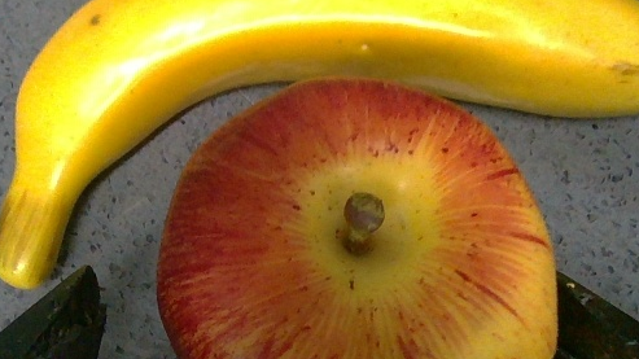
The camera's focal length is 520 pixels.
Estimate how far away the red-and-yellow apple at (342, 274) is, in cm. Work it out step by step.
Actual span ≈ 6.1 cm
Edges: (158, 274), (555, 274)
Span in pixels = 555 - 158 = 397 px
Depth = focal length · actual span / span in pixels = 520 · 6.1 / 397 = 8.0 cm
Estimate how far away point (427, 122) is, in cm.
8.5
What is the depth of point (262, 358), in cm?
7.0
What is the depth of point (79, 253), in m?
0.146
